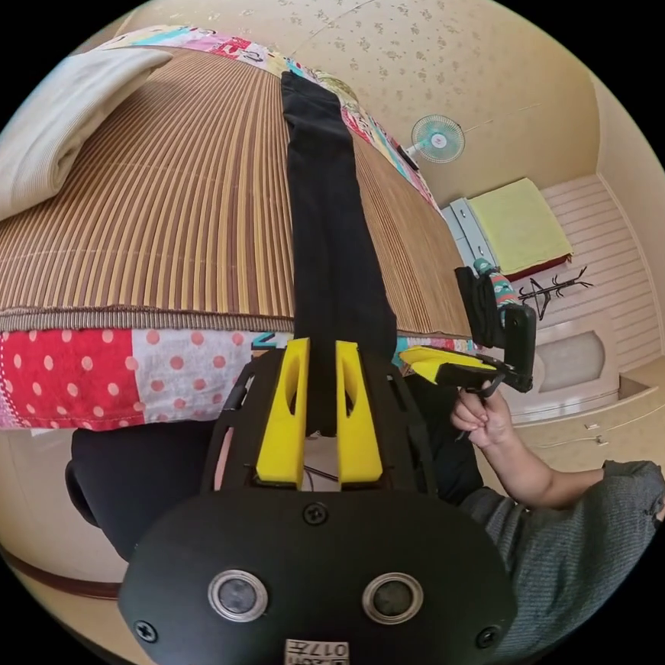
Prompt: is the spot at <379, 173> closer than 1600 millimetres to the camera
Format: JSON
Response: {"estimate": true}

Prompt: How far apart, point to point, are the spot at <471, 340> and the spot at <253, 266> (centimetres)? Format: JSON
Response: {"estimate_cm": 100.3}

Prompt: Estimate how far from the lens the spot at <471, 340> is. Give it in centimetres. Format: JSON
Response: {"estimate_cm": 88.3}

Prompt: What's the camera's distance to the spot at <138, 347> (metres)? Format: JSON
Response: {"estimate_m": 0.109}

